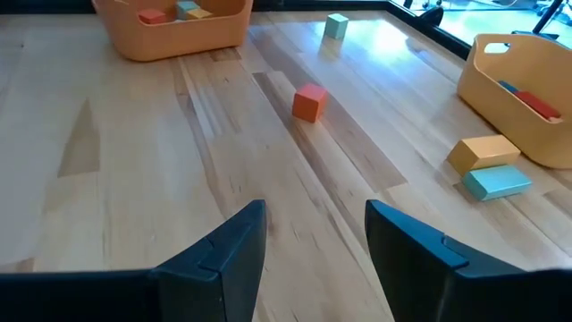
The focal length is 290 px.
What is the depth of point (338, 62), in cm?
45.7
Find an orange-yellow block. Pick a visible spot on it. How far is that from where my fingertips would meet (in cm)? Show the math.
Where the fingertips would meet: at (319, 211), depth ≈ 10.9 cm
Orange-yellow block: at (487, 151), depth ≈ 29.7 cm
Ahead = object depth − fingertip depth = 29.7 − 10.9 = 18.8 cm
Right of the fingertips ≈ 19.1 cm
Down from the fingertips ≈ -3.0 cm
Straight-line distance = √(ahead² + right² + down²) = √(18.8² + 19.1² + (-3.0)²) = 27.0 cm
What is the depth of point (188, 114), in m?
0.318
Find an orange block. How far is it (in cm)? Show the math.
Pixel: (310, 97)
Opposite edges: (303, 119), (315, 85)
Size in pixels = √((315 − 303)² + (119 − 85)²) = 36 px
Physical size ≈ 4.2 cm
Distance from the camera = focal length × physical size / size in pixels = 290 × 4.2 / 36 = 33.8 cm
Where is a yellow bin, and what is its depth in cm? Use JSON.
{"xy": [533, 66], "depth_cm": 43.4}
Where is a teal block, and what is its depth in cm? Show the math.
Pixel: (493, 182)
Opposite edges: (467, 187), (526, 175)
Size in pixels = √((526 − 467)² + (187 − 175)²) = 60 px
Physical size ≈ 6.4 cm
Distance from the camera = focal length × physical size / size in pixels = 290 × 6.4 / 60 = 30.9 cm
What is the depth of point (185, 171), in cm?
26.2
